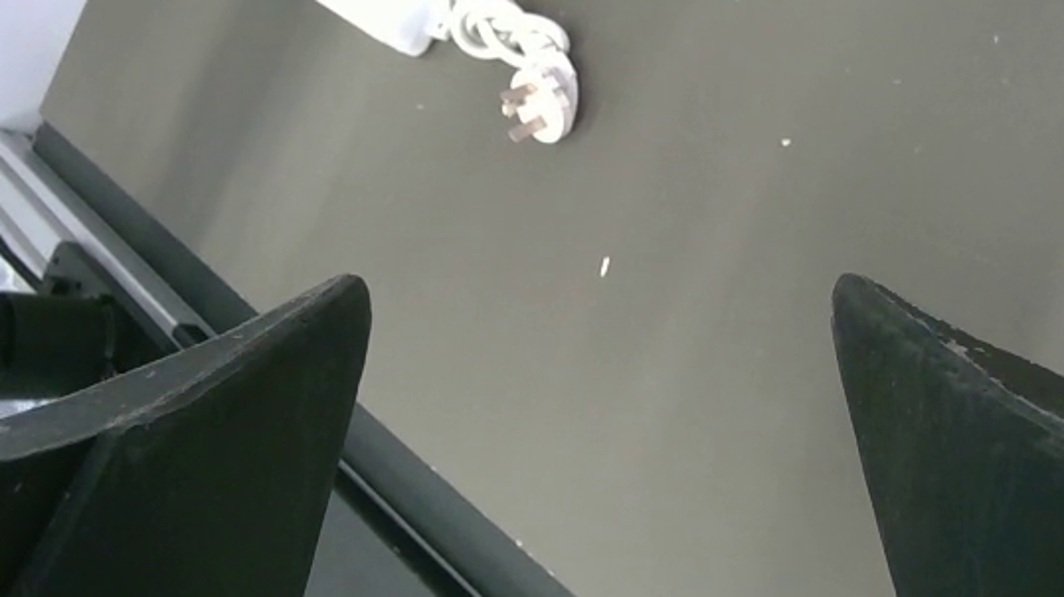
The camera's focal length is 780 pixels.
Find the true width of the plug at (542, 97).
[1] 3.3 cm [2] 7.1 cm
[1]
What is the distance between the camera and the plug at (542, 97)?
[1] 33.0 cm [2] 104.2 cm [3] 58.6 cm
[1]
